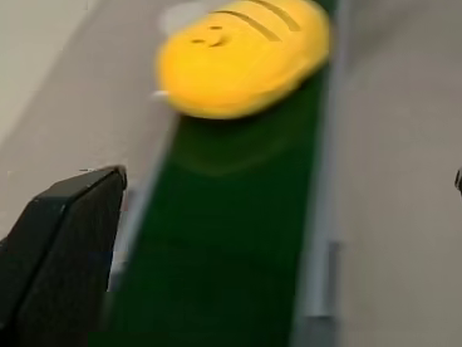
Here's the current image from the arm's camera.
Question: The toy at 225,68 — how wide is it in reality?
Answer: roughly 0.05m

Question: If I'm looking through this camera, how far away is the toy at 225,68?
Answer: roughly 0.23m

